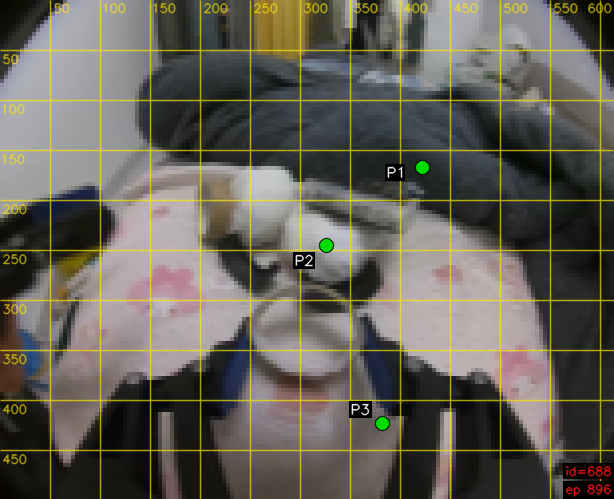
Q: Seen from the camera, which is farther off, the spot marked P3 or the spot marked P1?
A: spot marked P1
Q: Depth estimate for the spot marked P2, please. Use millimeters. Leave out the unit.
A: 145
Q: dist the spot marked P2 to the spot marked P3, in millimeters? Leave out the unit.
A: 112
